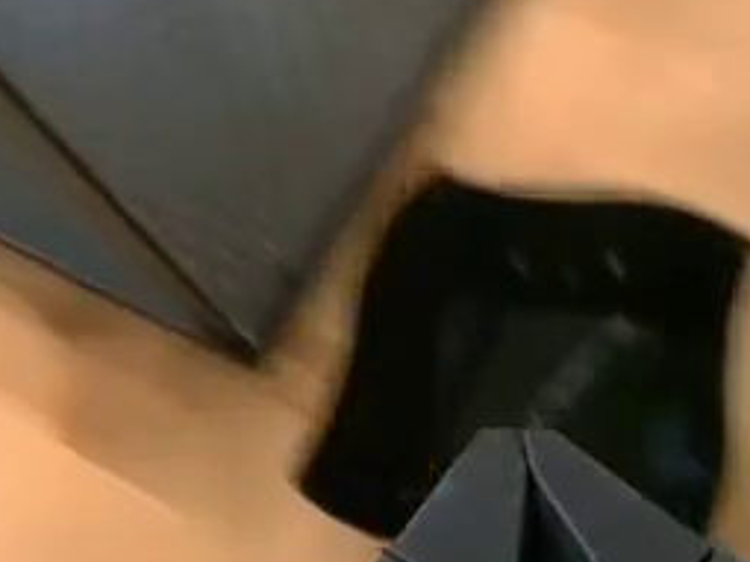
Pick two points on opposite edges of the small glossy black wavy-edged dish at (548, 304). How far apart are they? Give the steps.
Real size ≈ 9.4 cm
Opposite edges: (354, 345), (723, 402)
Apparent size = √((723 - 354)² + (402 - 345)²) = 373 px
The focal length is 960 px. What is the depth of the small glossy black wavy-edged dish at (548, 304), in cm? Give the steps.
Depth = focal length · real size / apparent size = 960 · 9.4 / 373 = 24.2 cm
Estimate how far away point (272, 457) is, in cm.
24.5
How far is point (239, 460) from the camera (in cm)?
24.7
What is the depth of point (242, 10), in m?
0.30
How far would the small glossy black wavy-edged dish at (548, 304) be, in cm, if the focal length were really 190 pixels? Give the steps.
Depth = focal length · real size / apparent size = 190 · 9.4 / 373 = 4.8 cm
